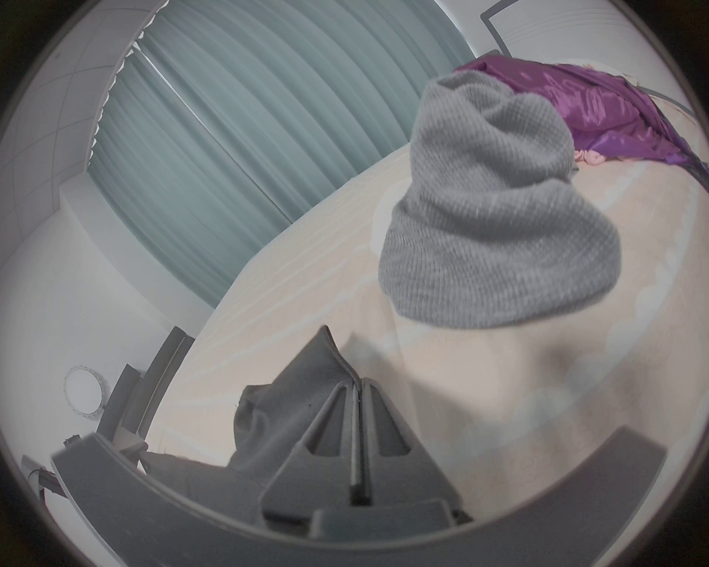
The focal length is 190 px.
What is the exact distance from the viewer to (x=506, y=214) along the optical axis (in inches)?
2.67

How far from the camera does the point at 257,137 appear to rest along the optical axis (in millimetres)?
986

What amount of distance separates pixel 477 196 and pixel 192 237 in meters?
2.166

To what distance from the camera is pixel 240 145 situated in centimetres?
100.5

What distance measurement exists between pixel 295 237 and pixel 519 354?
68.5 cm

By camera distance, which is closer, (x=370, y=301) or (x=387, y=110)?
(x=370, y=301)

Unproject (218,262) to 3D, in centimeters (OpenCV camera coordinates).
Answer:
(-135.2, -21.1, 164.7)

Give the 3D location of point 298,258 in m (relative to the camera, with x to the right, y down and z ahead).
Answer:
(-0.130, -0.059, 0.432)

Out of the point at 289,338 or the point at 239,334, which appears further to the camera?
the point at 239,334

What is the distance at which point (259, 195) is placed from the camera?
1.240 meters

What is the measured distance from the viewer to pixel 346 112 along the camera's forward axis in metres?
0.907

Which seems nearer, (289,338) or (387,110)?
(289,338)

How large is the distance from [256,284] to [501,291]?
0.604 m

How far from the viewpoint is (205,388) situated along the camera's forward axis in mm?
277

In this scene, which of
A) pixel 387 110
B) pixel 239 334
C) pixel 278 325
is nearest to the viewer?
pixel 278 325

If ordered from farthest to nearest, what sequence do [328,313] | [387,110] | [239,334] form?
[387,110]
[239,334]
[328,313]

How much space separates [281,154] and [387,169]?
36.27 inches

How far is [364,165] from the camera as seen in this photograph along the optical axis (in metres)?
1.115

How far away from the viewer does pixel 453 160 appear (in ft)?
0.282

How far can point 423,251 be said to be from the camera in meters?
0.114

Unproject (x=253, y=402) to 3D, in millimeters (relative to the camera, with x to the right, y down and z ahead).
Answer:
(-92, 109, 145)

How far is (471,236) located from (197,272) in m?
2.451

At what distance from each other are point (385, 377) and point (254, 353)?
0.215 metres
